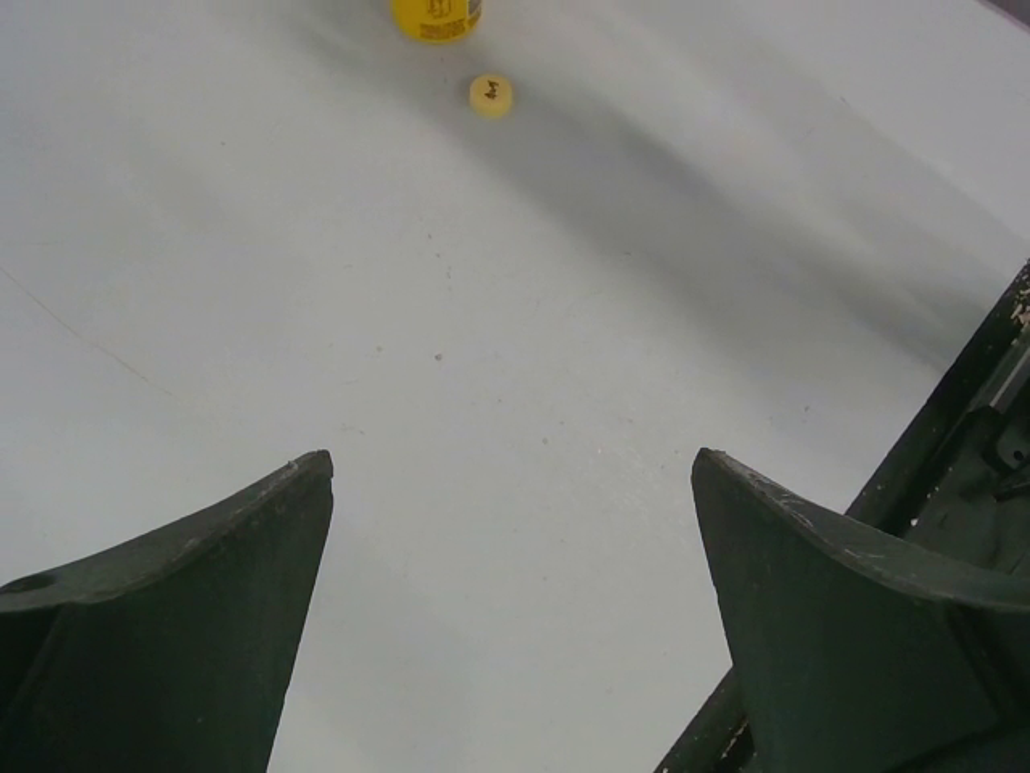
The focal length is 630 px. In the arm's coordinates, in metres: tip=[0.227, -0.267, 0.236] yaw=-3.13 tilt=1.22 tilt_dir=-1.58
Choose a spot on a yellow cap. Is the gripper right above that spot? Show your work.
Yellow cap: at (491, 89)
Spot straight below the gripper: (498, 550)
Error right in the image: about -0.007 m
Error up in the image: about 0.317 m
Image right, in the arm's axes = (cos(yaw), sin(yaw)) = (cos(-3.13), sin(-3.13)) = (-1.000, -0.012)
Image up, in the arm's axes = (-sin(yaw), cos(yaw)) = (0.012, -1.000)
Move = error right * image right + error up * image up = -0.007 * (-1.000, -0.012) + 0.317 * (0.012, -1.000) = (0.011, -0.317) m
New position = tip + move = (0.227, -0.267) + (0.011, -0.317) = (0.238, -0.584) m
Length of the move = sqrt(0.011^2 + (-0.317)^2) = 0.317 m
Lined up (within 0.02 m)? 0.317 >= 0.02, so no
